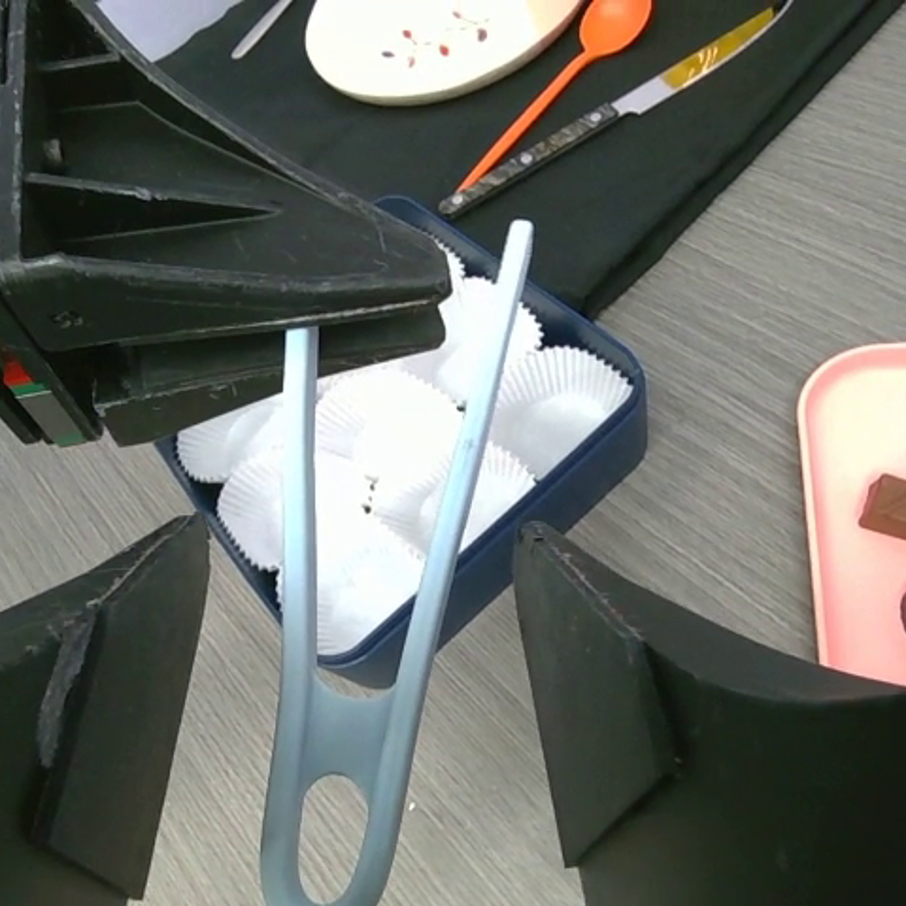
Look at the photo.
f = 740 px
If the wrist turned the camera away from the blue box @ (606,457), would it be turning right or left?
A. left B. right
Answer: A. left
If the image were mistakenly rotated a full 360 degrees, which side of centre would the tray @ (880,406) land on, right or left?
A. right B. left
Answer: A. right
